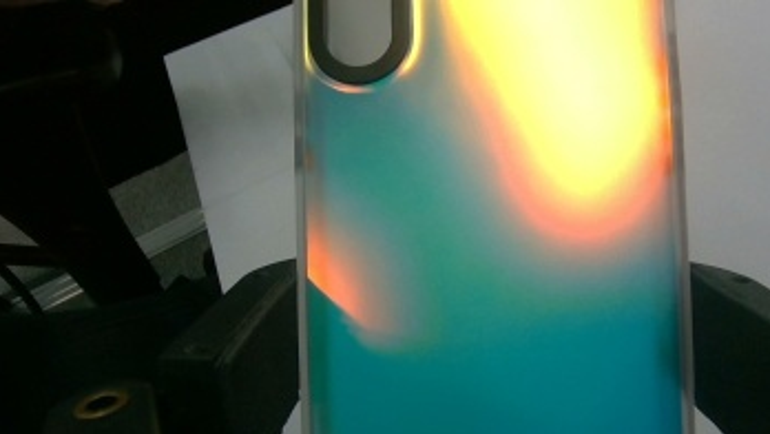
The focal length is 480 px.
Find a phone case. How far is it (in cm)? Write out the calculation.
Pixel: (492, 288)
Endpoints: (300, 267), (687, 263)
Size in pixels = √((687 − 300)² + (267 − 263)²) = 387 px
True size ≈ 6.5 cm
Depth = focal length × true size ÷ size in pixels = 480 × 6.5 ÷ 387 = 8.1 cm
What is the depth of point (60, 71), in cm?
33.3
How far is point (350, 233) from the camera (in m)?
0.08
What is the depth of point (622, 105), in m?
0.08
